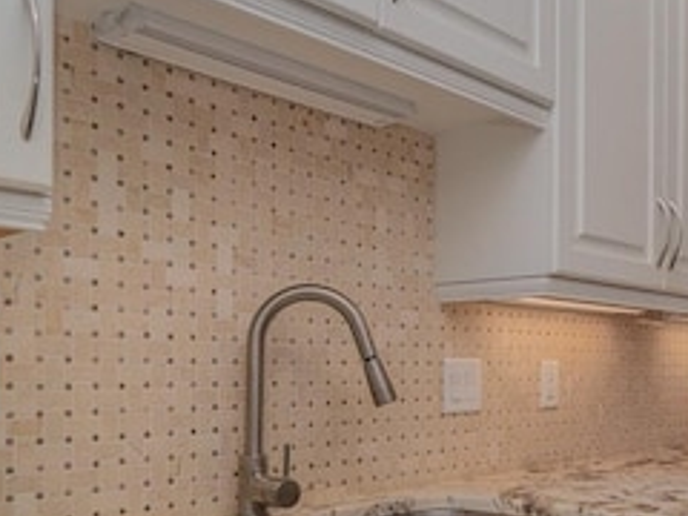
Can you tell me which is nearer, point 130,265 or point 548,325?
point 130,265

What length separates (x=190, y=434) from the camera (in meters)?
1.44

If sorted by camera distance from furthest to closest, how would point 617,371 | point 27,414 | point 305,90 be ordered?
point 617,371, point 305,90, point 27,414

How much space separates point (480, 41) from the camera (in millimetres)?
1488

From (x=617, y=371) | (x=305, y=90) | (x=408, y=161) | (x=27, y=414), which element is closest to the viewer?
(x=27, y=414)

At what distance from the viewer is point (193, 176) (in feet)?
4.94

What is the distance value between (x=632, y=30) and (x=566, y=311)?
71cm

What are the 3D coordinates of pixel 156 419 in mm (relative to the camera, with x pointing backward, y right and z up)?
(-1412, -288, -266)

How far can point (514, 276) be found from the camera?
1.67 meters

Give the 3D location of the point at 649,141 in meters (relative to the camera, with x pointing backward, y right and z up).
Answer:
(-1.83, 0.69, 0.26)

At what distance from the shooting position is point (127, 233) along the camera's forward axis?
1418 millimetres

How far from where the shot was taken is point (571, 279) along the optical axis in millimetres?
1641

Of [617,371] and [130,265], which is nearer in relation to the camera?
[130,265]

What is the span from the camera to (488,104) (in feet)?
5.04

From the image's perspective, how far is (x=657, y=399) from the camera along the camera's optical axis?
2.47 m

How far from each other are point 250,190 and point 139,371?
379mm

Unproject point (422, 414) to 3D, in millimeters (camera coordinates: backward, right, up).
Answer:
(-1800, 175, -341)

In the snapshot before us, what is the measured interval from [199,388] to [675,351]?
1.70 m

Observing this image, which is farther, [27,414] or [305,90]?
[305,90]

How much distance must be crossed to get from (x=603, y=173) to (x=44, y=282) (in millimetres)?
1053

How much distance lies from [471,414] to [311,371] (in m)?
0.47

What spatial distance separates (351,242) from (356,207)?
7cm

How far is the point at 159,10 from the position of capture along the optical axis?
4.21 feet
